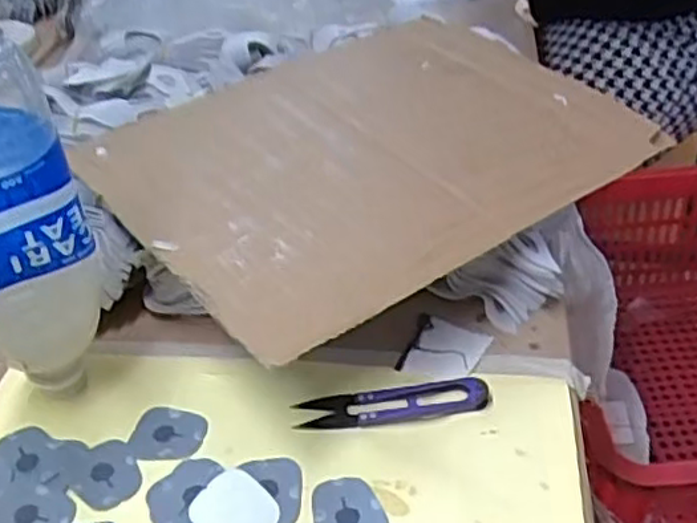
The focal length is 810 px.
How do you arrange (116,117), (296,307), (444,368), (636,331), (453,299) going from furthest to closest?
(636,331)
(116,117)
(453,299)
(444,368)
(296,307)

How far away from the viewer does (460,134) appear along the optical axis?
1.724 feet

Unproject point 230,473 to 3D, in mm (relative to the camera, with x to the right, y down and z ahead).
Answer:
(-57, 103, 396)

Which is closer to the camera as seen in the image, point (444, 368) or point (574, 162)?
point (444, 368)

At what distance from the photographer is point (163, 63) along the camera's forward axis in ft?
2.17

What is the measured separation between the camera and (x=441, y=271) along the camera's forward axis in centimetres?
43.0

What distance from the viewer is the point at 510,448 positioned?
0.41m

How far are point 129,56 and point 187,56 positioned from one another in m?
0.05

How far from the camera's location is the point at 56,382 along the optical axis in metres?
0.44

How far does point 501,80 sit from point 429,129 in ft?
0.28

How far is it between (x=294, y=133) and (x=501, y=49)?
189 millimetres

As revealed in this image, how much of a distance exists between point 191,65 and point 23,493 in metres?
0.40

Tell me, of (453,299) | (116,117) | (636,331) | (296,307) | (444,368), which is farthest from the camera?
(636,331)

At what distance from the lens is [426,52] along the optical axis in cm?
60.8

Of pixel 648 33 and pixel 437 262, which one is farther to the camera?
pixel 648 33

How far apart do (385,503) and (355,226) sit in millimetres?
151

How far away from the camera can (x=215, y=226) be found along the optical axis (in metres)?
0.46

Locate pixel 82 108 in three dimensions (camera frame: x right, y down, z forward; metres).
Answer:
(-0.196, -0.113, 0.601)

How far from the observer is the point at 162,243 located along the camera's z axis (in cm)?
44.0

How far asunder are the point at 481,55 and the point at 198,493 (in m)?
0.37

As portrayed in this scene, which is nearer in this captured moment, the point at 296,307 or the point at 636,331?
the point at 296,307

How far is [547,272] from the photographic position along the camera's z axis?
0.47 meters

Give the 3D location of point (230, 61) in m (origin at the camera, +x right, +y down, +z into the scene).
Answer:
(-0.095, -0.161, 0.654)
